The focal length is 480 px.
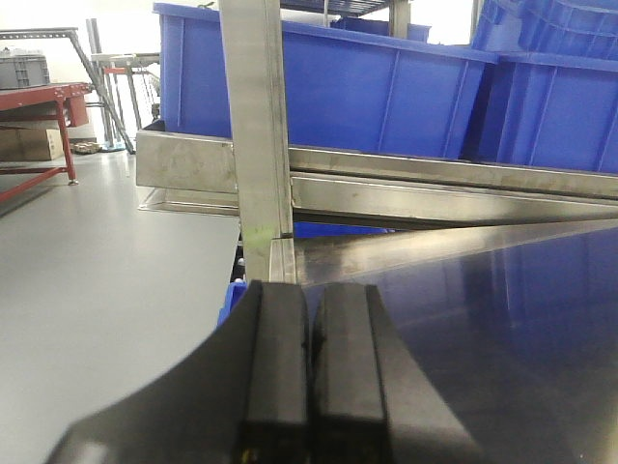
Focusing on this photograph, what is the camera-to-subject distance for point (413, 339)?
35.7 cm

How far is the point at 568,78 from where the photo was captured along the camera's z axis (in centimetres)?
61.0

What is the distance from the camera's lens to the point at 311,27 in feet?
2.02

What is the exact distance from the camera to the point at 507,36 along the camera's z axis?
0.78 meters

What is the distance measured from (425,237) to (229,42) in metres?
0.31

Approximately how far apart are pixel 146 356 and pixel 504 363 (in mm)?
1414

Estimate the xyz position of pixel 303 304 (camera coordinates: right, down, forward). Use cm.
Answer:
(0.1, 2.0, 10.3)

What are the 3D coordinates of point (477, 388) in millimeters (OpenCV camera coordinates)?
(114, 112, 303)

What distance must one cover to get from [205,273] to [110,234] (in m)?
0.81

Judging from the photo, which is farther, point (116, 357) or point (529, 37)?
point (116, 357)

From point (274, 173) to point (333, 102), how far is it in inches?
6.81

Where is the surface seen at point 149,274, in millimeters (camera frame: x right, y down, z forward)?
(-656, 283, 2129)

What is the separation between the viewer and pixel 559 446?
257 mm

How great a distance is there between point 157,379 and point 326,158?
53.0 cm

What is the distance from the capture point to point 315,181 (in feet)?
1.85

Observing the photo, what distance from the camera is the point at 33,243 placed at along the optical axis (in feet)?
8.36

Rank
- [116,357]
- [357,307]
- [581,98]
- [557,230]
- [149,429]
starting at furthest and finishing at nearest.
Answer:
1. [116,357]
2. [581,98]
3. [557,230]
4. [357,307]
5. [149,429]

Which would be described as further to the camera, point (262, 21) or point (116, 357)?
point (116, 357)

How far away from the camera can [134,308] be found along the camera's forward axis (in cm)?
183.6

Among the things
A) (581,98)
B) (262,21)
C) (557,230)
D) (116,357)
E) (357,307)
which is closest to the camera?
(357,307)

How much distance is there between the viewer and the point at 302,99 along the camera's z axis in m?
0.66

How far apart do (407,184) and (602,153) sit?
28.1 centimetres
